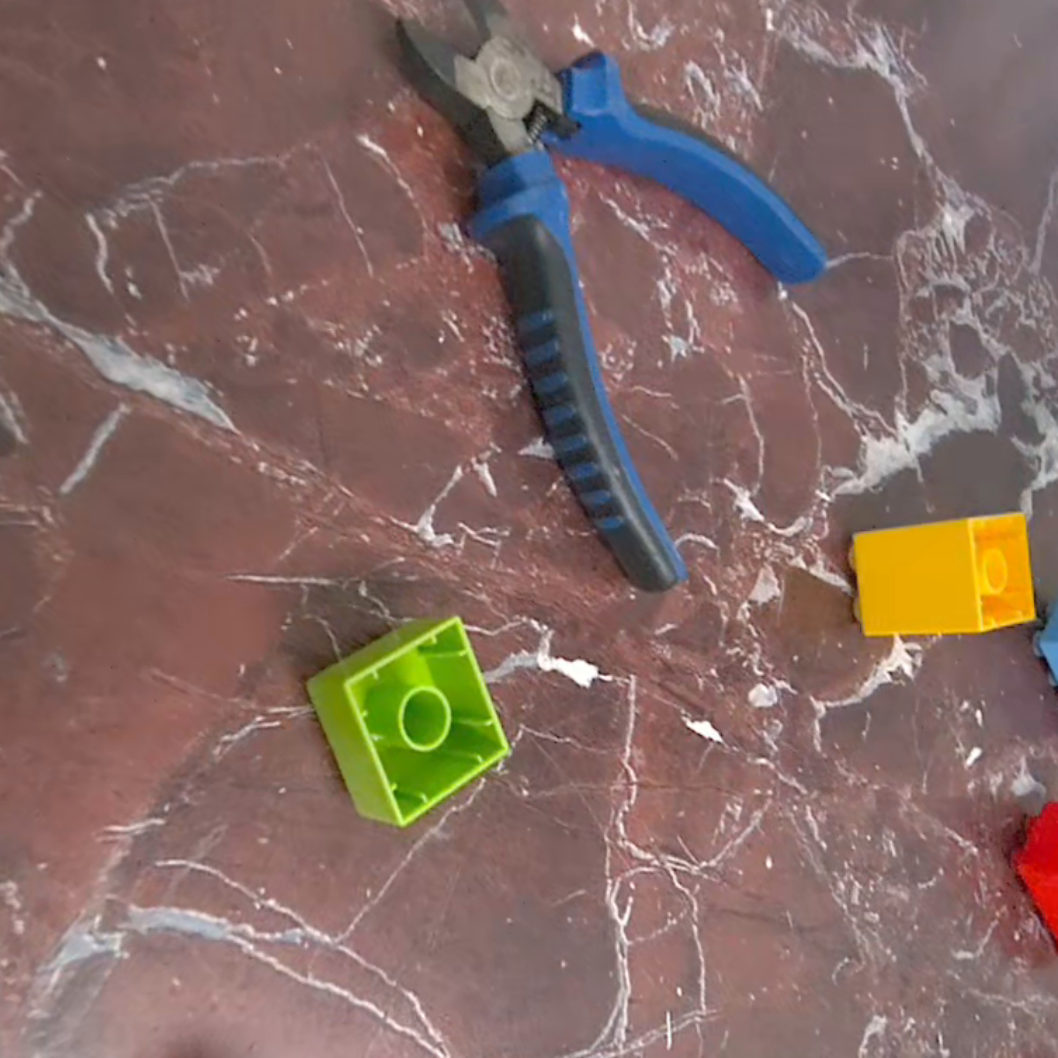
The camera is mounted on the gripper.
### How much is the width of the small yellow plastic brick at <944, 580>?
around 3.3 centimetres

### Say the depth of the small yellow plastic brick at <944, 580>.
around 29.3 centimetres

